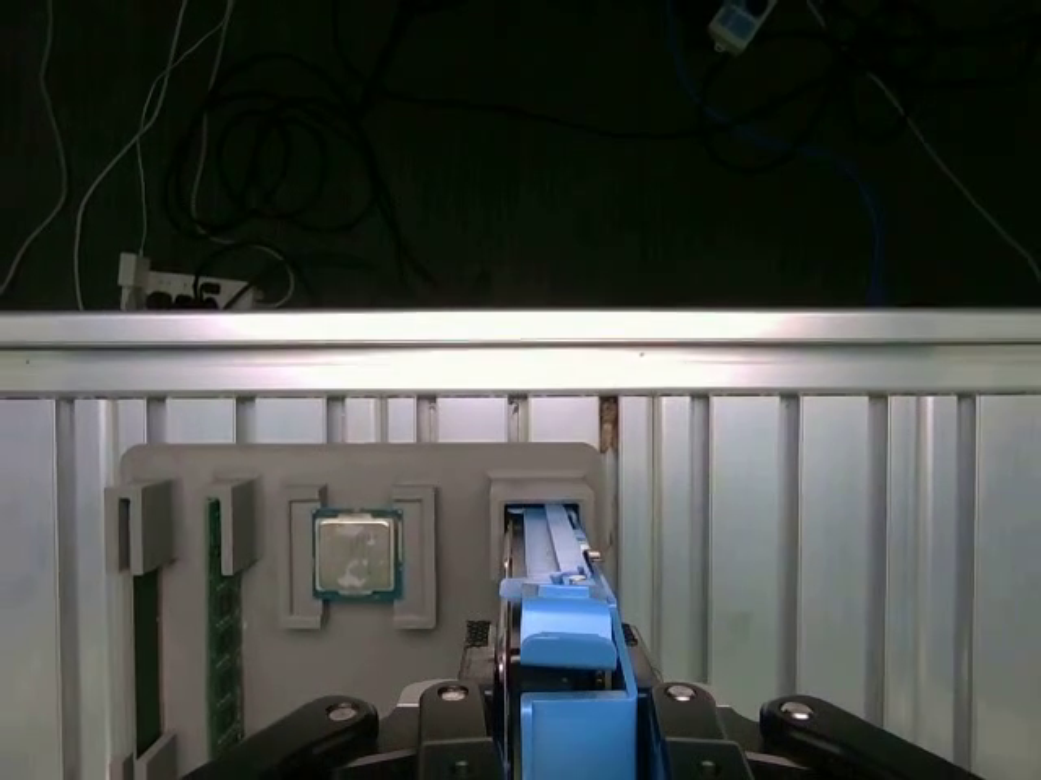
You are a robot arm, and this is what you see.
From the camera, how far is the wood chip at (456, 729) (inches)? No wood chip in view, so I can't say.
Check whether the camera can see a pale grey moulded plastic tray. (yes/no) Yes
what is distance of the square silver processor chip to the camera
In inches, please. Roughly 10.3 inches
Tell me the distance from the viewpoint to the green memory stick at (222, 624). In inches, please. Roughly 10.1 inches
